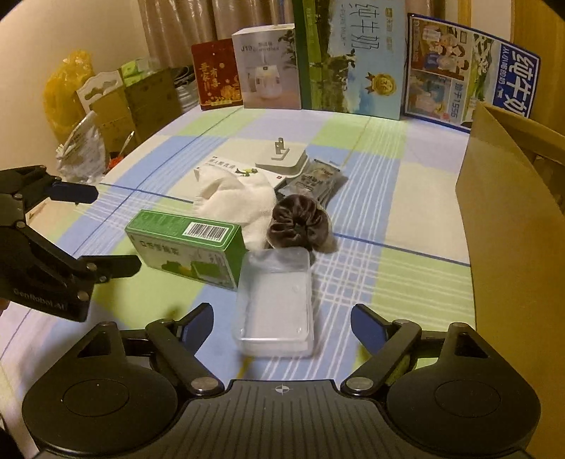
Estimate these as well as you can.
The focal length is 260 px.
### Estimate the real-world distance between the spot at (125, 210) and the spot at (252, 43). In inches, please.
15 in

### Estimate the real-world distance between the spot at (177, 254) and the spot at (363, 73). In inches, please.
17 in

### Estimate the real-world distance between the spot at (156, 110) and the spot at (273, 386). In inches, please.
53 in

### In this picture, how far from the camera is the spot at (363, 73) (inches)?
16 in

